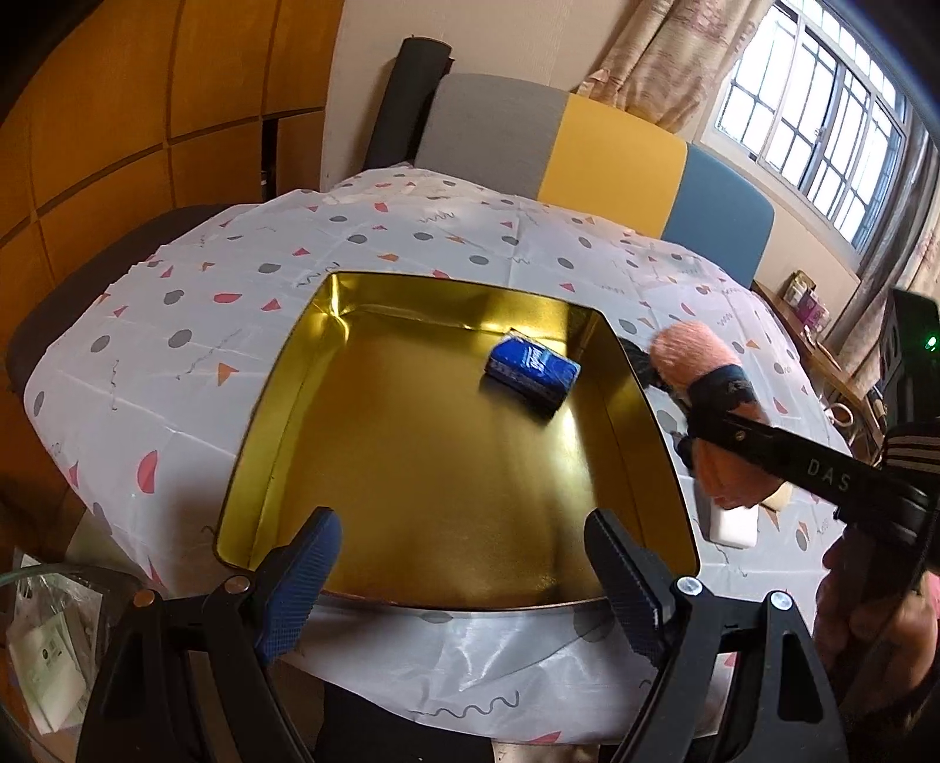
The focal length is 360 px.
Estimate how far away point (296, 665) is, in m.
0.159
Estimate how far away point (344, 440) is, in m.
0.253
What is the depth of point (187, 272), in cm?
36.2
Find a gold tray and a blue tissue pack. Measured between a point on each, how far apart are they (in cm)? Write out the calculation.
Gold tray: pixel (462, 499), depth: about 24.1 cm
Blue tissue pack: pixel (523, 364), depth: about 29.6 cm
Offset across the image: about 11.1 cm
Depth offset = 29.6 - 24.1 = 5.5 cm
Straight-line distance = sqrt(offset across the image^2 + depth offset^2) = sqrt(11.1^2 + 5.5^2) = 12.4 cm
